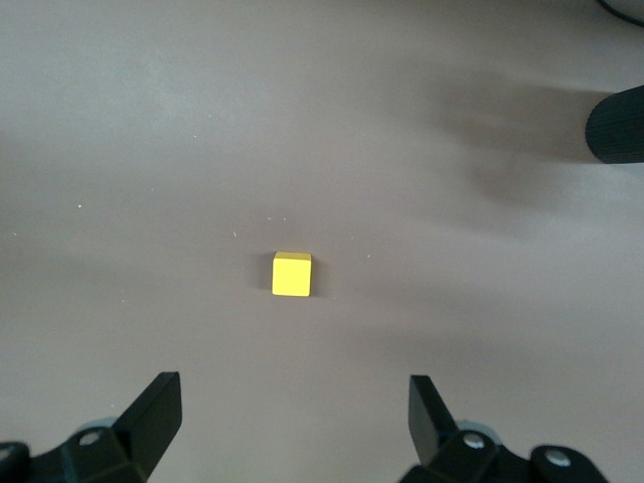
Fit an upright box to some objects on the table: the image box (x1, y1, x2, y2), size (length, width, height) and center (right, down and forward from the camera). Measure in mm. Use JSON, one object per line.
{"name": "yellow cube", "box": [273, 252, 312, 297], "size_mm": [52, 50, 51], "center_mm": [-40, 42, 540]}

